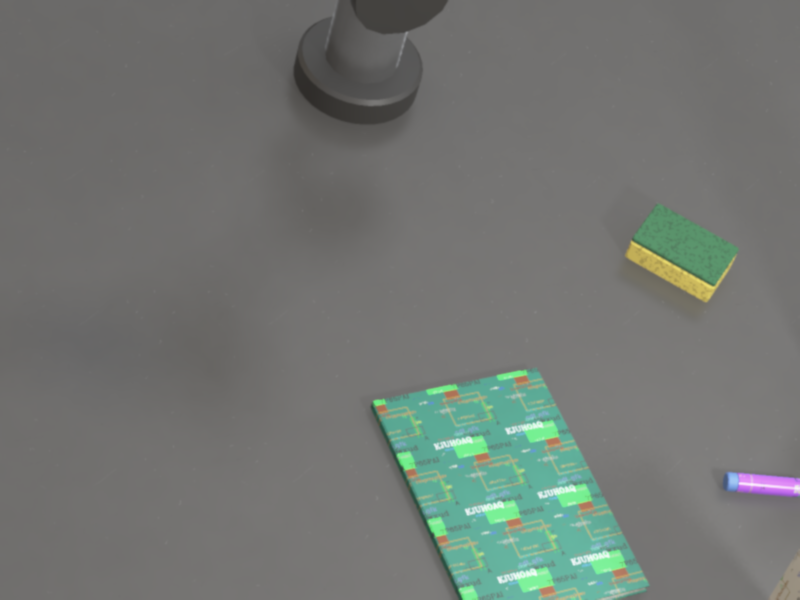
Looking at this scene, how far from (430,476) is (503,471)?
0.068m

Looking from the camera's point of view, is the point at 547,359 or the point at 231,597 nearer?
the point at 231,597

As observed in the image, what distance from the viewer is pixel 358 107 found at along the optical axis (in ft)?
7.262

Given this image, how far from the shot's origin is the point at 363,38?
2.180m

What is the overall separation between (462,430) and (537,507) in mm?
99

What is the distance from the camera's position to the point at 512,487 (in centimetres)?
198.0

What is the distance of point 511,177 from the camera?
2234 mm

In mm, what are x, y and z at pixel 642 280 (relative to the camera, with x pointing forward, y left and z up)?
(2182, -235, 19)

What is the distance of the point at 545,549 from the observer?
6.380 ft

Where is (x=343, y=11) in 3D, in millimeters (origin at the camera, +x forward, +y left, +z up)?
(2177, 55, 279)

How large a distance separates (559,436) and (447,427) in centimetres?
10.4

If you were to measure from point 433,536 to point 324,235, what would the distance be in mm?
347

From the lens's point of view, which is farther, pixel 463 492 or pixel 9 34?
pixel 9 34

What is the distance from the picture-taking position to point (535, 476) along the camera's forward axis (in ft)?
6.537

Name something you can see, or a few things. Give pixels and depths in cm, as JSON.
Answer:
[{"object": "book", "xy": [507, 492], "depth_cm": 197.5}]

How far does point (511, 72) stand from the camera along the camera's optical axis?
2330mm

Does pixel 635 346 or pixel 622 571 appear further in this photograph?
pixel 635 346

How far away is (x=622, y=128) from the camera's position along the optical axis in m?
2.311
